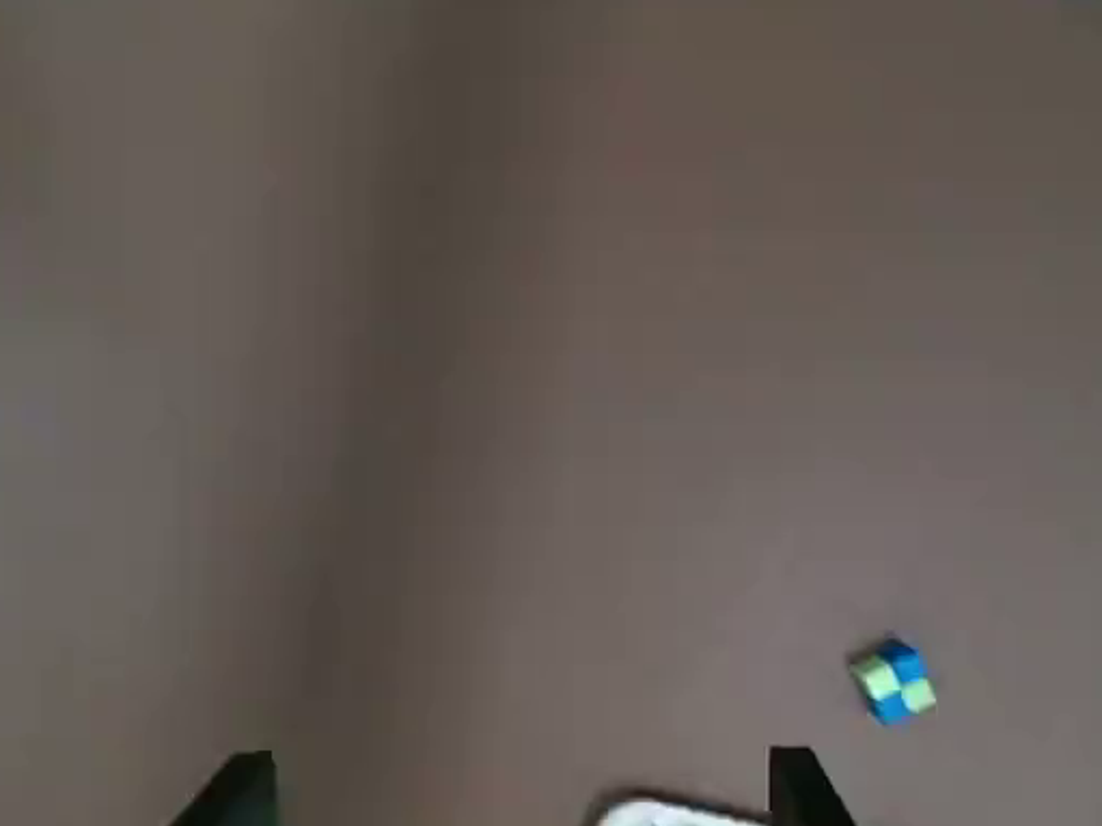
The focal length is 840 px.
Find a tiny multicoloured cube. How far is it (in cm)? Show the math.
Pixel: (891, 673)
Edges: (878, 647), (912, 714)
Apparent span = sqrt((912 - 878)^2 + (714 - 647)^2) = 75 px
Physical span: about 5.0 cm
Depth = focal length * physical span / apparent span = 840 * 5.0 / 75 = 56.0 cm
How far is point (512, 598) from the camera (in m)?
0.561
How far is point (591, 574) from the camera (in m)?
0.564
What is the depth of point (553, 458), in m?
0.552
